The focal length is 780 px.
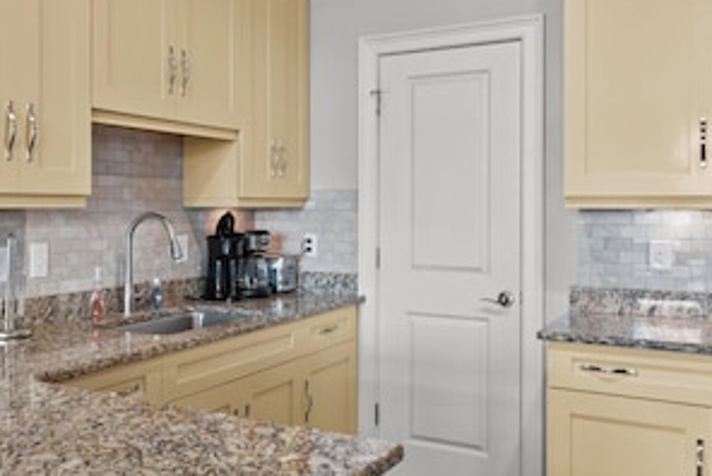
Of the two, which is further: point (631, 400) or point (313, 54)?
point (313, 54)

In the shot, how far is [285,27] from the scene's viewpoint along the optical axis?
145 inches

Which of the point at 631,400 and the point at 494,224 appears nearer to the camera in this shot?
the point at 631,400

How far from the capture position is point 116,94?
2.62 metres

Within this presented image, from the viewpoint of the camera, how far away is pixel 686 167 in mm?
2879

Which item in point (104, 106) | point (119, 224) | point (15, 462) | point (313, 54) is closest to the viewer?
point (15, 462)

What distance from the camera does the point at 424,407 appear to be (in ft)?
12.2

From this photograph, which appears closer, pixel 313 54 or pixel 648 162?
pixel 648 162

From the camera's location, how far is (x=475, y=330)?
3589 mm

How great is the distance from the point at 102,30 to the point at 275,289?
1589 millimetres

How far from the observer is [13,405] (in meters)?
1.57

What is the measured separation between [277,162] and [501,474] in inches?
67.4

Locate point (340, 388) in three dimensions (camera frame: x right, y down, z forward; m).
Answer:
(-0.09, 0.69, 3.62)

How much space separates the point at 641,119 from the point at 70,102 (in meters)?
1.99

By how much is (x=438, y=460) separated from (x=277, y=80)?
190cm

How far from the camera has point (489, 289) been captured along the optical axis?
354 cm

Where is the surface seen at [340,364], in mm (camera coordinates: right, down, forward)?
(-87, 577, 3630)

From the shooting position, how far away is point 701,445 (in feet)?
8.67

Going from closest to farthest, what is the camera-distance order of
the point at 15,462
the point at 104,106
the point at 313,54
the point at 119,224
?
1. the point at 15,462
2. the point at 104,106
3. the point at 119,224
4. the point at 313,54

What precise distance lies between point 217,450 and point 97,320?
177 cm

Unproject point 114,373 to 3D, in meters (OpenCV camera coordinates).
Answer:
(-0.72, 0.40, 2.25)

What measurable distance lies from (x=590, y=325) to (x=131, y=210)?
6.11ft

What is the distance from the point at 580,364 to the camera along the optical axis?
9.19 feet
